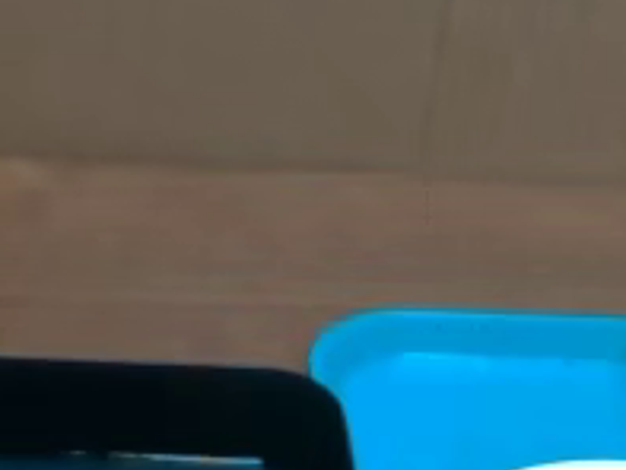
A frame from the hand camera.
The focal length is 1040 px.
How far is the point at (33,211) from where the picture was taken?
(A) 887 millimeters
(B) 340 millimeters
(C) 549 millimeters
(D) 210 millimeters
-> (C)
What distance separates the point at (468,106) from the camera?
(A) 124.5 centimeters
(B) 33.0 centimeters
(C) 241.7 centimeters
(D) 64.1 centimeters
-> (D)
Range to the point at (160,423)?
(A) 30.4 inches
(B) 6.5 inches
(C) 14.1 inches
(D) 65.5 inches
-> (C)
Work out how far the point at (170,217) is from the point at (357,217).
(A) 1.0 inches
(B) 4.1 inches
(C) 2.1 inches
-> (B)
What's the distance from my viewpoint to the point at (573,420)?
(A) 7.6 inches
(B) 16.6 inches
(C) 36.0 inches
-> (B)
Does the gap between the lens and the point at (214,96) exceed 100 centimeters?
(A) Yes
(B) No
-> (B)
